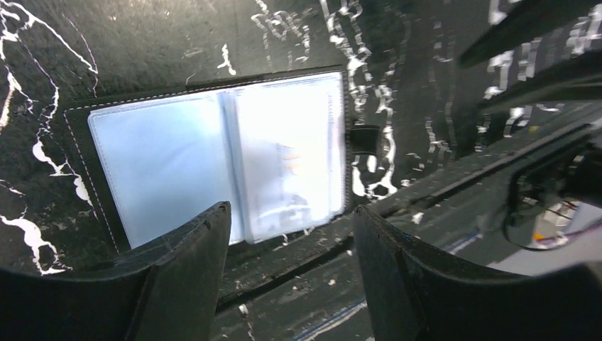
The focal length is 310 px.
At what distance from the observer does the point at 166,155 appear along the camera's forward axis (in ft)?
0.547

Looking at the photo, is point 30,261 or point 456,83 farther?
point 456,83

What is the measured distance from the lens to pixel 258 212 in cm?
19.2

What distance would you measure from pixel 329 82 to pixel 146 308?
15.5 cm

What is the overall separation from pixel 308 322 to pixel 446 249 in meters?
0.158

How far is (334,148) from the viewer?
199mm

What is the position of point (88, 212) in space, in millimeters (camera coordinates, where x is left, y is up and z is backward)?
(112, -21, -164)

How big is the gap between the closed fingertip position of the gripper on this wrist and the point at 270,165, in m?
0.045

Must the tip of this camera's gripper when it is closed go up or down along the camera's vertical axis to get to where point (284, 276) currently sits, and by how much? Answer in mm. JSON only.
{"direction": "down", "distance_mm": 63}

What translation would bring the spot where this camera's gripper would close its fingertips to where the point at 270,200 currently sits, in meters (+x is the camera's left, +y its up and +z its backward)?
(0.013, 0.001, -0.044)

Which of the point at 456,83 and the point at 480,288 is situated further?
the point at 456,83

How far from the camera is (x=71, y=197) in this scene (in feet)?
0.518

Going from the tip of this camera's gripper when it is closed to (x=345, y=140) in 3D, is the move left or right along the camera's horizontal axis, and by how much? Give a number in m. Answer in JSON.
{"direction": "right", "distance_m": 0.036}

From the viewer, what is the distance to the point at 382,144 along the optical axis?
0.230 metres

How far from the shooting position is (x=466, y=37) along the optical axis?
0.228 m

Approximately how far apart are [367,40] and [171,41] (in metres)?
0.118

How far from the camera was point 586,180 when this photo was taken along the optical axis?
1.075ft

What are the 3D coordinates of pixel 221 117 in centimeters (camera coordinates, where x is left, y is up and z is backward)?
(4.1, 3.1, -16.9)

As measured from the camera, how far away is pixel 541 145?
0.322 m

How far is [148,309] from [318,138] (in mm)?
143

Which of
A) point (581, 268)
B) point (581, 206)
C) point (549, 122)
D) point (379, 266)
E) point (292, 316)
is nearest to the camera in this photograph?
point (581, 268)

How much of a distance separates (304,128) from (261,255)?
0.098 metres

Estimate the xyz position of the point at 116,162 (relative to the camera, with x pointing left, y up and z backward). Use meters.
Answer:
(0.093, 0.006, -0.159)

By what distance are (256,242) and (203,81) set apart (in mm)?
103

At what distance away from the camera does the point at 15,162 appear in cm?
14.3

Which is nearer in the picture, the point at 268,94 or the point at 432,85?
the point at 268,94

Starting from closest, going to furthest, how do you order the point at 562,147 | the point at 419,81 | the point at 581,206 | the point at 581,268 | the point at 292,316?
1. the point at 581,268
2. the point at 419,81
3. the point at 292,316
4. the point at 562,147
5. the point at 581,206
